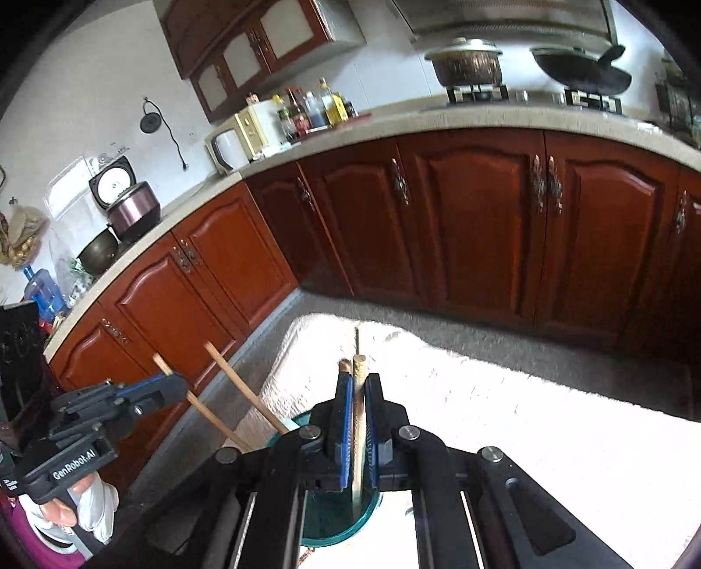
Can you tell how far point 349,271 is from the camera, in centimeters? Close to 118.9 cm.
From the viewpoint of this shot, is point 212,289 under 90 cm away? no
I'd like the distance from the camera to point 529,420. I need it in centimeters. About 22.5 cm.
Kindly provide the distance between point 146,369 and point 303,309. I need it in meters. Somewhere around 0.888 m.
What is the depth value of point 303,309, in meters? I'd say 1.469 m.
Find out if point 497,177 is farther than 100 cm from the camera no
